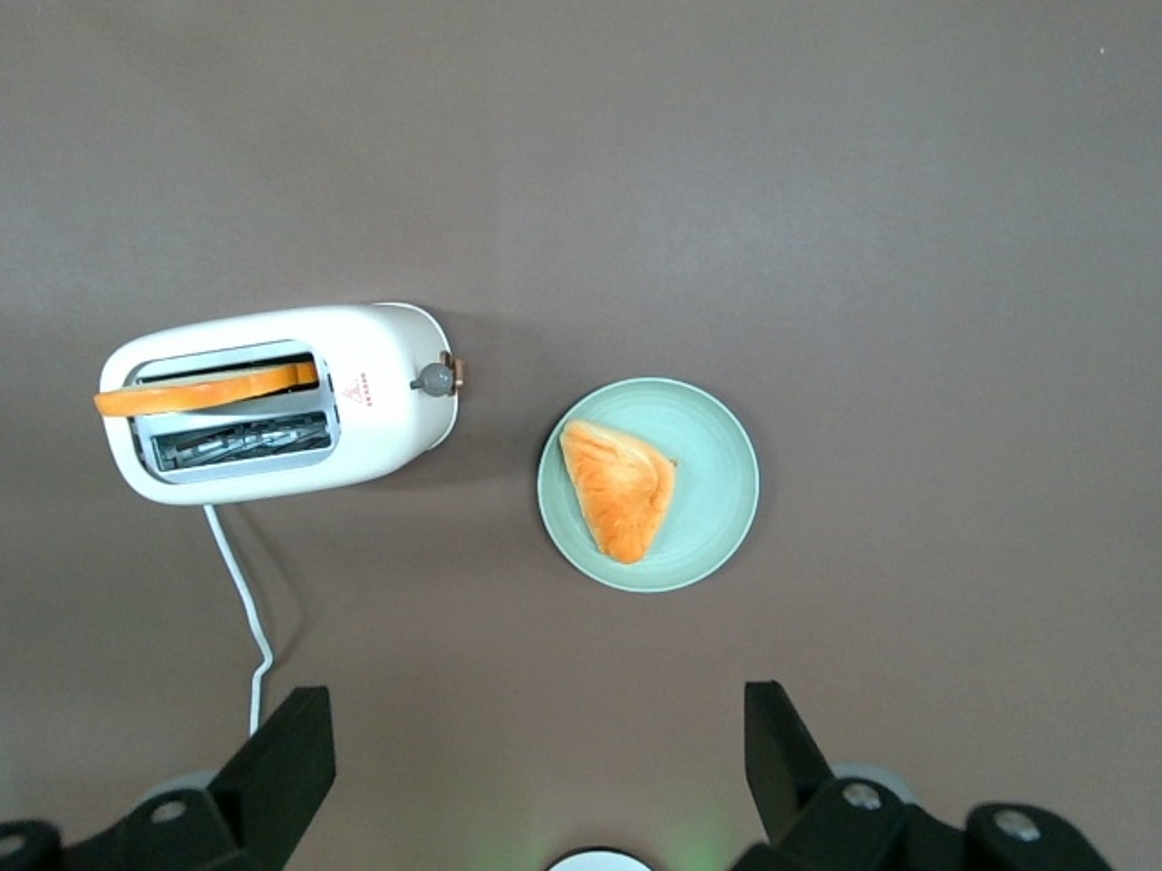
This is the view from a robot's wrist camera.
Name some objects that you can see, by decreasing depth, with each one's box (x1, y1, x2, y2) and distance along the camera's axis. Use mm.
1. light green plate: [537, 377, 759, 592], 646 mm
2. orange bread slice: [559, 421, 675, 564], 607 mm
3. white toaster: [96, 303, 463, 504], 494 mm
4. golden bread pastry: [94, 363, 318, 417], 432 mm

